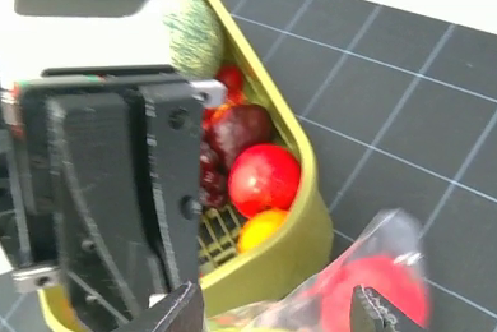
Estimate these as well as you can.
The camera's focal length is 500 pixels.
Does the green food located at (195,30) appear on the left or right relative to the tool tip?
Left.

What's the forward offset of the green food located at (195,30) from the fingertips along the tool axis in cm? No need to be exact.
39cm.

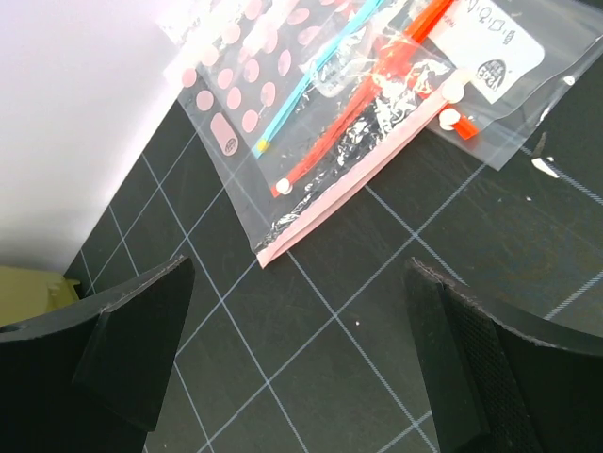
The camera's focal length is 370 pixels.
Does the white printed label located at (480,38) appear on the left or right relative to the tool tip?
Right.

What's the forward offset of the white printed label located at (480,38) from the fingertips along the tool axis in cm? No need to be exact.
23cm.

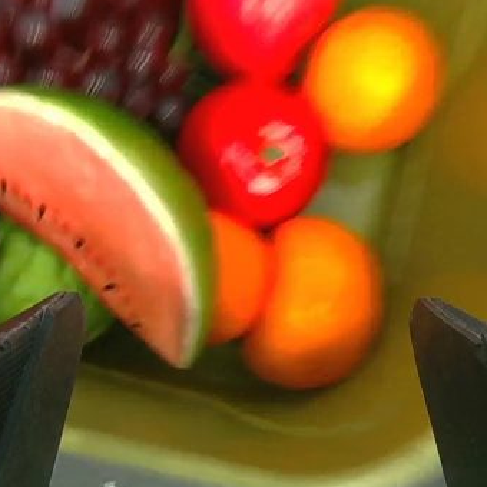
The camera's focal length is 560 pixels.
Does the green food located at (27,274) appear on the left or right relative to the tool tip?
Left.

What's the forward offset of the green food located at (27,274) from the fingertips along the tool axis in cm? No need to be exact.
6cm.

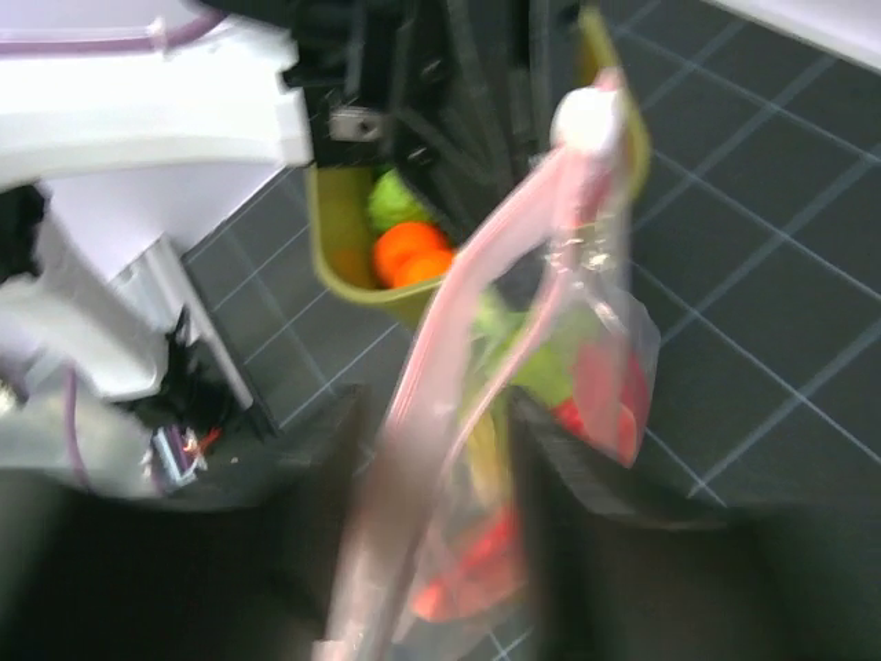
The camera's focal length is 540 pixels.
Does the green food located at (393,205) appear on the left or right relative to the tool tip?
Left.

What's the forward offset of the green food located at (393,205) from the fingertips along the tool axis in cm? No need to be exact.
36cm.

